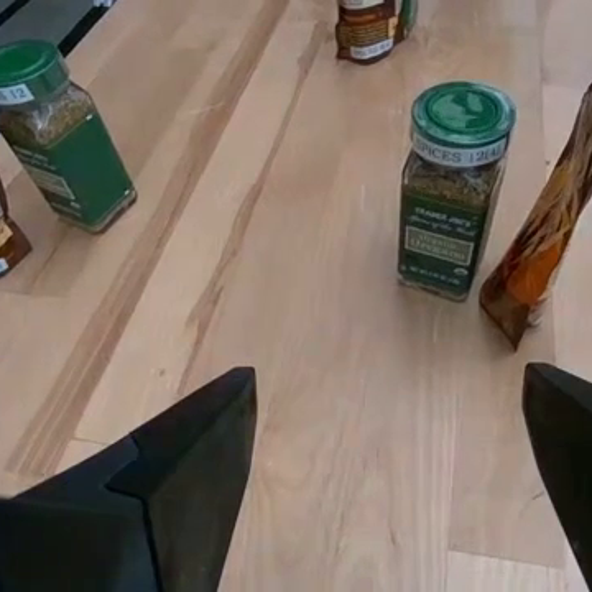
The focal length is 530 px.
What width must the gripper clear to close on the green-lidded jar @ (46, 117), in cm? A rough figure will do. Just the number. 5
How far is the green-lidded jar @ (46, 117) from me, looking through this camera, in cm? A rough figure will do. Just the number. 28
